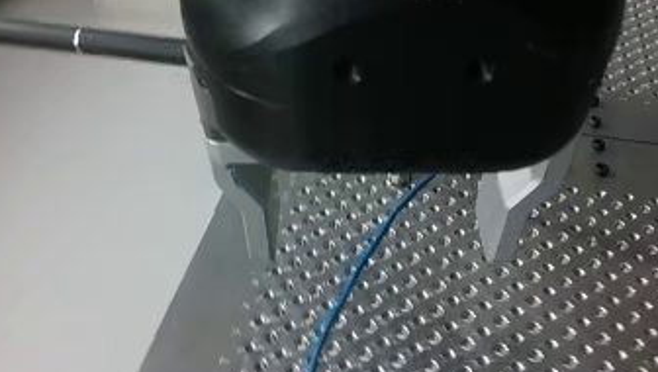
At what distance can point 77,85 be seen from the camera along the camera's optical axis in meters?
1.78

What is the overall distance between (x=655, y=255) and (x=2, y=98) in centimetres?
179.4

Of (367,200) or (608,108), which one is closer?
(367,200)

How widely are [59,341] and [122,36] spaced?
756 millimetres

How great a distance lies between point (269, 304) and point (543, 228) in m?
0.20

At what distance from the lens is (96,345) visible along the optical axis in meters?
1.17

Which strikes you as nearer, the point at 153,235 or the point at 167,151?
the point at 153,235

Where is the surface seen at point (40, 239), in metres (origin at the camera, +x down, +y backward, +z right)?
(0.124, -1.368, -0.659)

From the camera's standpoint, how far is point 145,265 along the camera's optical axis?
1.31 m

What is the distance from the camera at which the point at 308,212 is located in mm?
445

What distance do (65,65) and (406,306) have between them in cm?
175.1

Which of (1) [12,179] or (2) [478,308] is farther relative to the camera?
(1) [12,179]

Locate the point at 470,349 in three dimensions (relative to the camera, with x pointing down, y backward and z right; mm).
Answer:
(100, -359, 86)

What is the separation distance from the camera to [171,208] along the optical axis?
4.666 feet

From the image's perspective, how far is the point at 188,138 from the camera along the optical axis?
160.0 centimetres

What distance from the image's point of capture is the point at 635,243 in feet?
1.36

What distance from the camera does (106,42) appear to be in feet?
2.23
